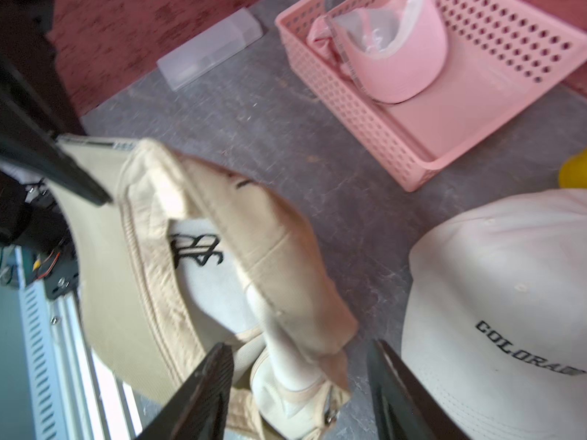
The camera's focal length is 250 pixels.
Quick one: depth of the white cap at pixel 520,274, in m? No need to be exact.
0.19 m
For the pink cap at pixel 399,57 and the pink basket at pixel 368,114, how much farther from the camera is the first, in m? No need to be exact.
0.08 m
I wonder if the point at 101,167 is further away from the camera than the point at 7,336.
no
